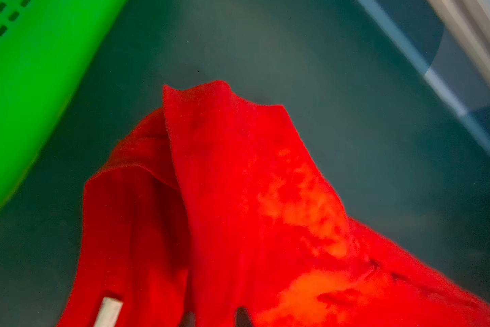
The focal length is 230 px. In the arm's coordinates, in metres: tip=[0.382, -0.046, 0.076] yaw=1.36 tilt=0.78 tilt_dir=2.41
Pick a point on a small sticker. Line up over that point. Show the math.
Small sticker: at (112, 306)
Going straight down, the gripper lands at: (166, 275)
Error right in the picture: about -0.032 m
Error up in the picture: about -0.012 m
Picture right, in the arm's axes = (cos(yaw), sin(yaw)) = (cos(1.36), sin(1.36)) = (0.209, 0.978)
Picture up, in the arm's axes = (-sin(yaw), cos(yaw)) = (-0.978, 0.209)
Move = error right * picture right + error up * picture up = -0.032 * (0.209, 0.978) + (-0.012) * (-0.978, 0.209) = (0.005, -0.034) m
Target = tip + move = (0.382, -0.046) + (0.005, -0.034) = (0.387, -0.080) m
Length of the move = sqrt(0.005^2 + (-0.034)^2) = 0.034 m
Lined up to begin with (within 0.02 m)? 0.034 >= 0.02, so no
